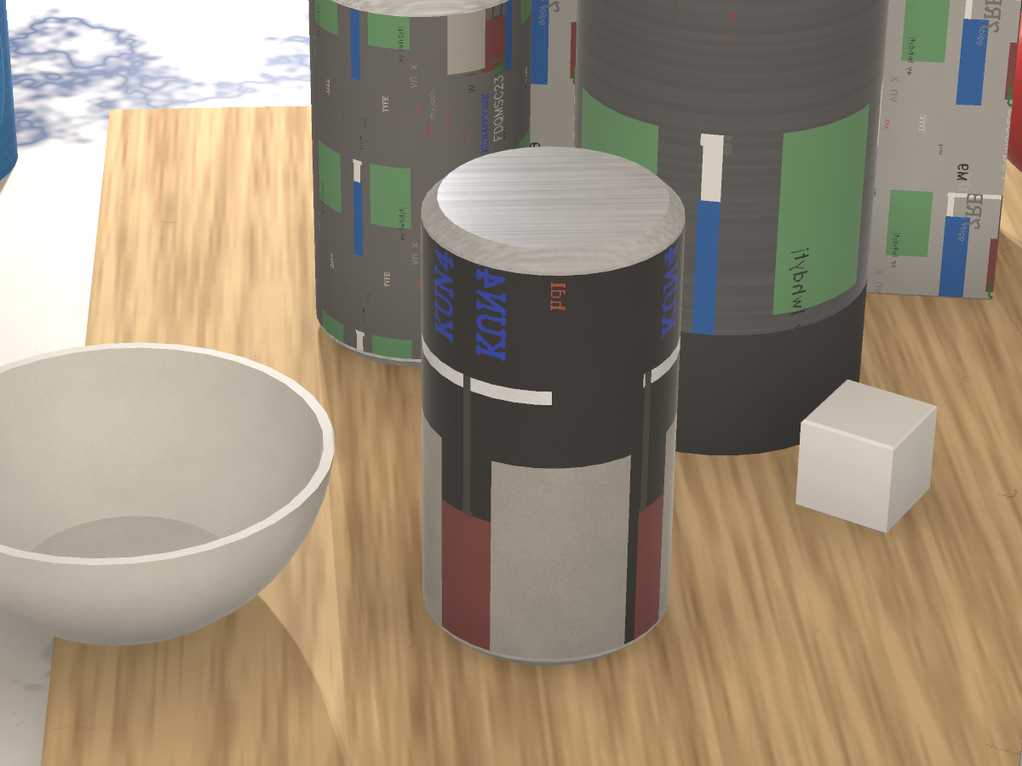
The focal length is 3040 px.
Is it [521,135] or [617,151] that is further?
[521,135]

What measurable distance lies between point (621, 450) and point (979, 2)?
237 mm

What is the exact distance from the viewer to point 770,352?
34.32 inches

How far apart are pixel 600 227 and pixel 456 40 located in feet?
0.489

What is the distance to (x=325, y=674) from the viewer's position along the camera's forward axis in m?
0.789

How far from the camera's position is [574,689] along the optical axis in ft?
2.574

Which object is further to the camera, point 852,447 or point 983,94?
point 983,94

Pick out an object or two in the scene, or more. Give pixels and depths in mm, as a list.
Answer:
- can [549,402]: 749 mm
- block [865,455]: 842 mm

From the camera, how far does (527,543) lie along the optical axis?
770mm

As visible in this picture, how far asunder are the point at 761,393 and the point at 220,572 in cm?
19.0

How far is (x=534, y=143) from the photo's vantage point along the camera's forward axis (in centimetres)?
95.9

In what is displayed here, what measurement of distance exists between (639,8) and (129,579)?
0.695ft

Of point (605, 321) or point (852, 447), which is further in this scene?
point (852, 447)

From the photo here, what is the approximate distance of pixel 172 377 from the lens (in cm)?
84.8

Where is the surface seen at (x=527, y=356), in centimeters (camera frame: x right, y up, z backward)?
(0.4, 0.7, -74.4)

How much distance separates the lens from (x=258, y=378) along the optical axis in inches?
32.94

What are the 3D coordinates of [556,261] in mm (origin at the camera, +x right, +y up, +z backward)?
(11, 29, -732)

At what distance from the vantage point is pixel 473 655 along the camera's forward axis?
2.616 feet
